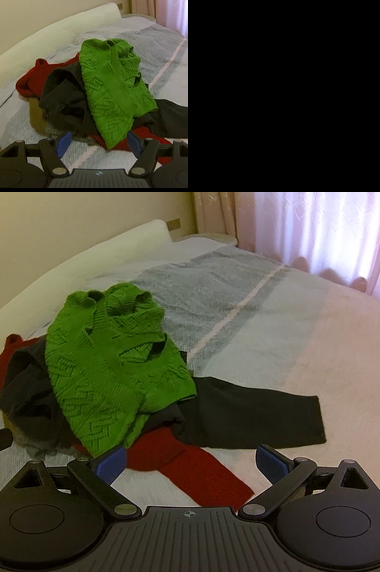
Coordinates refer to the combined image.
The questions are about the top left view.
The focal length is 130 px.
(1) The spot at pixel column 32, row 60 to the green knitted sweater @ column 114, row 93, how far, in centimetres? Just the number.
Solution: 58.3
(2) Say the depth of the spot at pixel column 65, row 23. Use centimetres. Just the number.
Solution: 88.9
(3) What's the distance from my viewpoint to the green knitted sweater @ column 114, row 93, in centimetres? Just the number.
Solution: 42.0
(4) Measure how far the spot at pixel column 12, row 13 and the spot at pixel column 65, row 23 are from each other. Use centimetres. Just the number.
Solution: 40.1
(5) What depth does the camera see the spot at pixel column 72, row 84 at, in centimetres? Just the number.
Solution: 41.0
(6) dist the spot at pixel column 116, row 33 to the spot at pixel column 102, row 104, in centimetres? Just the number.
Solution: 53.1
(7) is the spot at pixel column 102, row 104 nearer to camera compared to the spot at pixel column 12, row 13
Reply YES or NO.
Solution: YES
